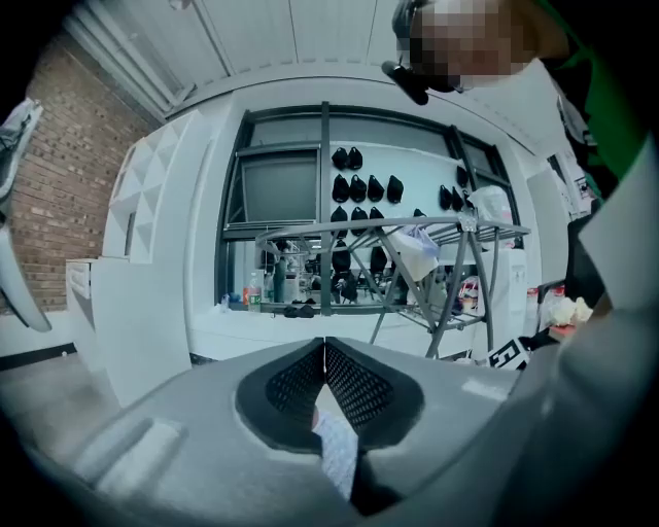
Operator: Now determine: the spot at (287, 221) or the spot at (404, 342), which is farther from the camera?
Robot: The spot at (287, 221) is deeper.
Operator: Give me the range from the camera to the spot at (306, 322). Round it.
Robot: Around 1.1 m.
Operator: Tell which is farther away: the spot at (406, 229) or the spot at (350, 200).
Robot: the spot at (350, 200)
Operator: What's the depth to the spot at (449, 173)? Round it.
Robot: It's 1.3 m away.
